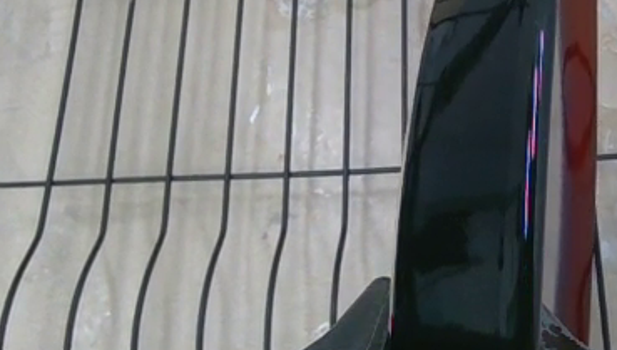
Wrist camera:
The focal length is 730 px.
From the look of it, the glossy plate near (494,118) is 10.1 cm from the camera.
The scene depth at the surface at (335,41) is 35.5 cm.
The scene depth at the surface at (285,297) is 32.9 cm.
The distance from the camera to the surface at (107,81) is 38.6 cm.
Looking through the camera, the surface at (469,327) is about 9.8 cm away.
The distance between the lens and the surface at (0,278) is 37.2 cm.
Measured from the camera, the surface at (54,138) is 38.1 cm away.
From the look of it, the surface at (126,228) is 36.1 cm from the camera.
